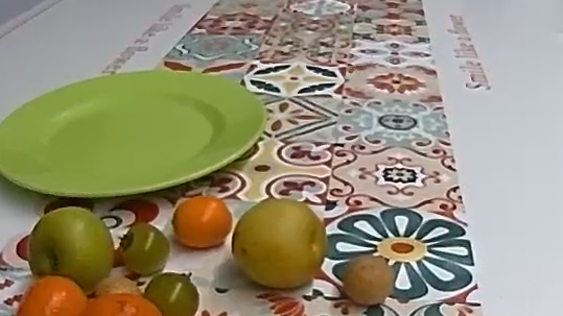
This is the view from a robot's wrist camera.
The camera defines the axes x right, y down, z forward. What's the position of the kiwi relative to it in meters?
(0.025, 0.058, 0.328)

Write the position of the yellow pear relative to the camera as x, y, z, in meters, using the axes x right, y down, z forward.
(-0.021, 0.039, 0.326)

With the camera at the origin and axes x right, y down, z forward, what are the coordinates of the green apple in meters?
(-0.128, 0.042, 0.314)

